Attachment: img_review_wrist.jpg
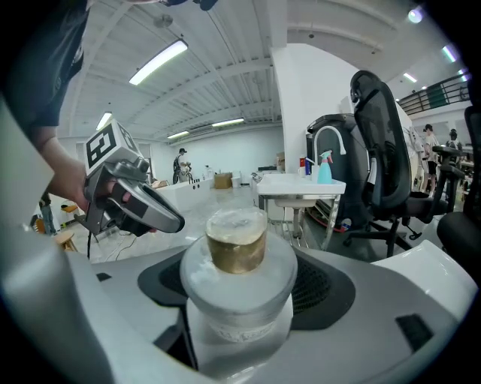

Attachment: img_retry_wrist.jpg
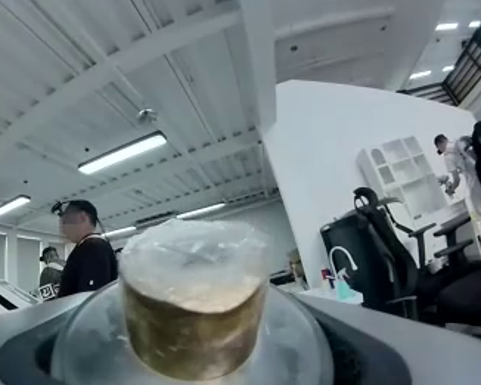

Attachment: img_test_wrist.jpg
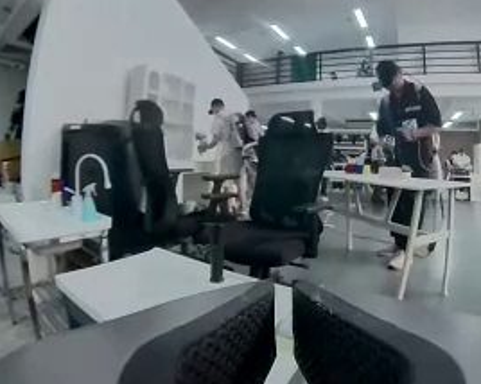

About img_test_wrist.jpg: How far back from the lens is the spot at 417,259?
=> Depth: 2.15 metres.
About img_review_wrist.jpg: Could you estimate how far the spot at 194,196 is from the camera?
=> Depth: 3.07 metres.
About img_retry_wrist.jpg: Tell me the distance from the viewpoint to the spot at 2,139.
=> Somewhere near 1.51 metres.
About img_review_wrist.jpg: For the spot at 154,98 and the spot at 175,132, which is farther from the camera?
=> The spot at 175,132 is further.
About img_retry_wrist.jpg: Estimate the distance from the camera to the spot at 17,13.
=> It's about 0.77 metres away.
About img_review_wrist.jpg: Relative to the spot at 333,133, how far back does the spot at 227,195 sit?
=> 3.21 metres.
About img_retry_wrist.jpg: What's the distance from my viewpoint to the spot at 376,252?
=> I'd estimate 1.76 metres.
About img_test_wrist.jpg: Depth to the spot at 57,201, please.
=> Maybe 1.65 metres.
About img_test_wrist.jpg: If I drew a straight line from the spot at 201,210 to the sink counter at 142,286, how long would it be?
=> About 1.12 metres apart.
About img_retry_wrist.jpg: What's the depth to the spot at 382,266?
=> 1.71 metres from the camera.
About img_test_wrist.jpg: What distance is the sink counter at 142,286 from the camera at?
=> The camera is 0.81 metres from the sink counter at 142,286.
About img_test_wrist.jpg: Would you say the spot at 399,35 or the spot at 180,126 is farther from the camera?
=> The spot at 399,35, I'd say.
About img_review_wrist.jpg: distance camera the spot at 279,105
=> The depth is 2.99 metres.
